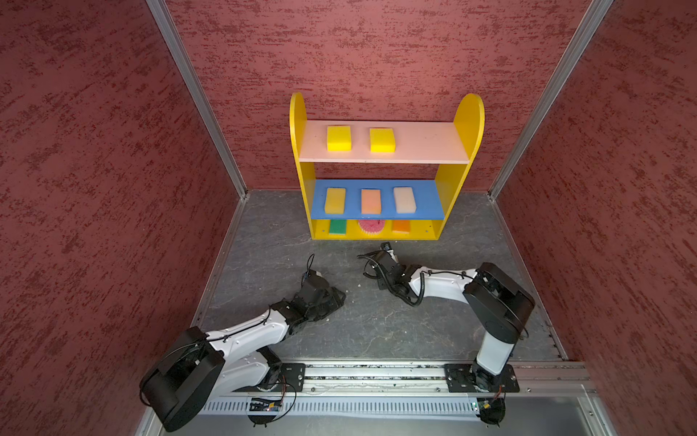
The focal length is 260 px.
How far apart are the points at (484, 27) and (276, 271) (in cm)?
103.0
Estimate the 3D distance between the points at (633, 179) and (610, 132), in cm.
14.9
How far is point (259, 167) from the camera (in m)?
1.175
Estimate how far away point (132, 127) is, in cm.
66.3
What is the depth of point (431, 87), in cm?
89.1
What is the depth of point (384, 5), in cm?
72.1
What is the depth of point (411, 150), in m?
0.783
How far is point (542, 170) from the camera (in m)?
0.962
